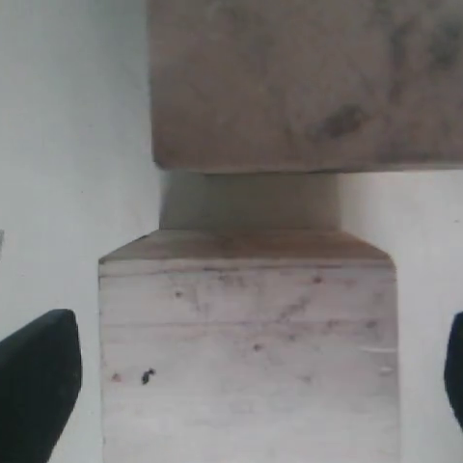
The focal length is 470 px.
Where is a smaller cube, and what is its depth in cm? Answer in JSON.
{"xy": [246, 329], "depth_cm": 8.8}
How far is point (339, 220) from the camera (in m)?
0.150
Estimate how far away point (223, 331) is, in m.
0.088
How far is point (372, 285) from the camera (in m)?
0.087
